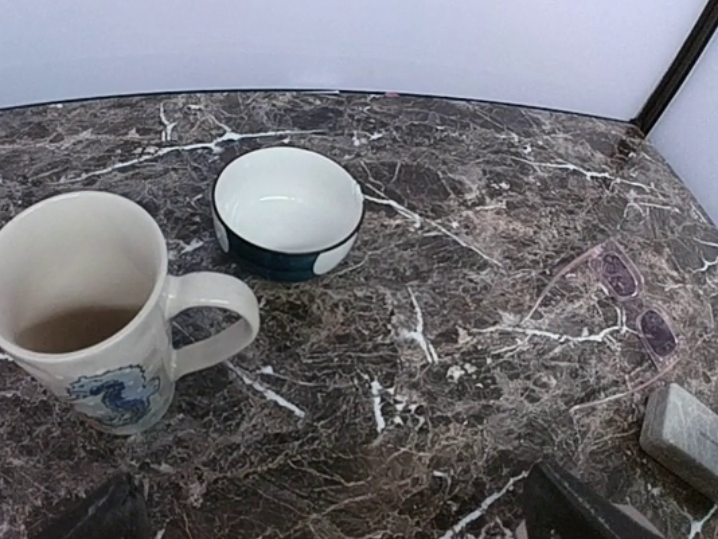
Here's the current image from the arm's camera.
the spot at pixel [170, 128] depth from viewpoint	44.2 centimeters
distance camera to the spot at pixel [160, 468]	25.6 centimeters
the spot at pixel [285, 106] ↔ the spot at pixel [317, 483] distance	40.1 centimeters
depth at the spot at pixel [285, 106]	50.4 centimeters
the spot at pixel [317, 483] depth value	27.8 centimeters
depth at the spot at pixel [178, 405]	28.4 centimeters
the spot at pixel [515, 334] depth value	38.9 centimeters
